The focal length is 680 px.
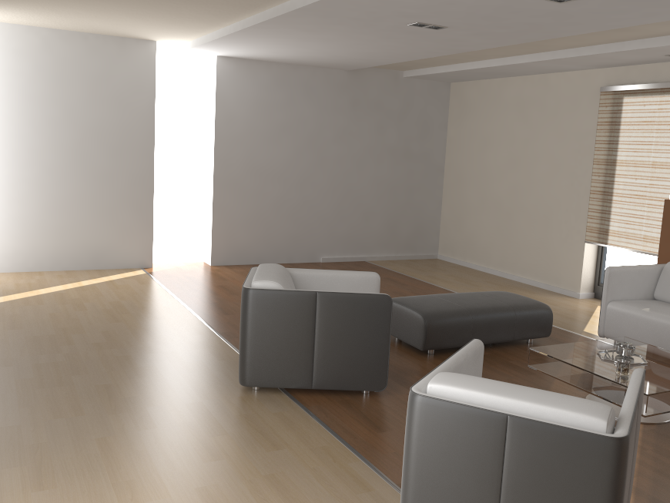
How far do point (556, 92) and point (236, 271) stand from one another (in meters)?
4.27

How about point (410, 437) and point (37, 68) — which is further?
point (37, 68)

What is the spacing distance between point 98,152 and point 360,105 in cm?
336

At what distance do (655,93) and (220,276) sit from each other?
195 inches

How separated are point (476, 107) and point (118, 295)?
5.25m

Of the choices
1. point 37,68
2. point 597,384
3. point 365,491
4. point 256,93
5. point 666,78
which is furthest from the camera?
point 256,93

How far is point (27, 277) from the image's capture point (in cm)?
718

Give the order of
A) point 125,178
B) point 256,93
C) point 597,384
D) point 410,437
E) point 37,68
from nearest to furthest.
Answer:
point 410,437 < point 597,384 < point 37,68 < point 125,178 < point 256,93

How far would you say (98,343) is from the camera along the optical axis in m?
5.04

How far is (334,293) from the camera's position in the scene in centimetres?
410

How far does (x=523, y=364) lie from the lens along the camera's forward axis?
199 inches

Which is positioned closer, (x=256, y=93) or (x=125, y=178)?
(x=125, y=178)

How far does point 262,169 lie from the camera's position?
8.51 m

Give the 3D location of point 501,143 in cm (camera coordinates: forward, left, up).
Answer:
(866, -213, 138)

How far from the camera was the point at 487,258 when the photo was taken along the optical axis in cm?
897

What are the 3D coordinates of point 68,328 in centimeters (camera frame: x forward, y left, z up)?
(539, 209, -60)

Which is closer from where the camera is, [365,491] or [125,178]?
[365,491]

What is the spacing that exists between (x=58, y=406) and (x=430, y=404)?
239 centimetres

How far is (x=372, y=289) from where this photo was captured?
4813 mm

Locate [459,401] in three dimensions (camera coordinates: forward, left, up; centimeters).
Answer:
(239, -43, -52)

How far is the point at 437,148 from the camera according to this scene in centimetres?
964

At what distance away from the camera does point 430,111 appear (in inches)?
374

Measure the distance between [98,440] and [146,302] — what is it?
3.02 meters
